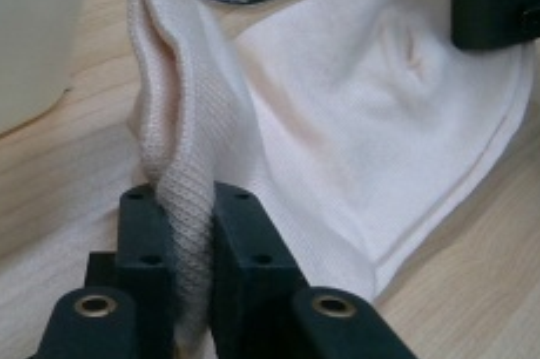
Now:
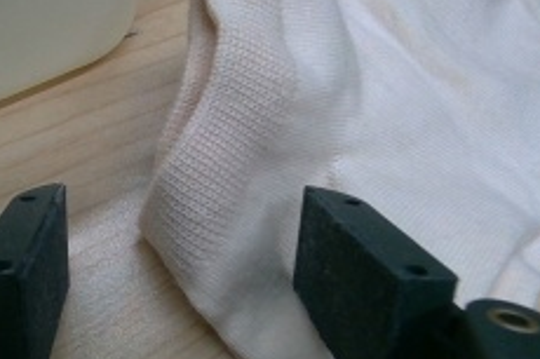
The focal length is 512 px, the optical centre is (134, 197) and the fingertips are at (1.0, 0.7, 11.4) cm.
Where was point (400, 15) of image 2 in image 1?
[269, 74]
